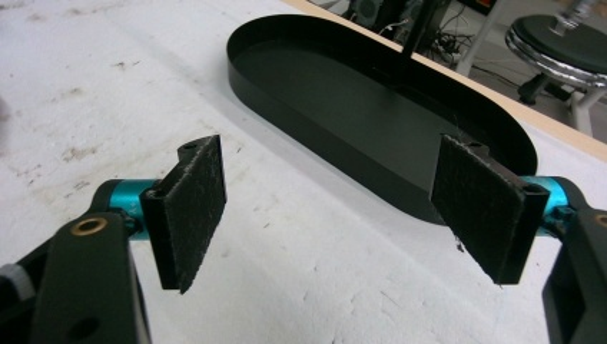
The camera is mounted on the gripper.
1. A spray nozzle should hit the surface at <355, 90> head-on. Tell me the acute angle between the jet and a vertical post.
2°
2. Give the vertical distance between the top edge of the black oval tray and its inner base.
2.9 cm
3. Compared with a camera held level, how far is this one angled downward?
49°
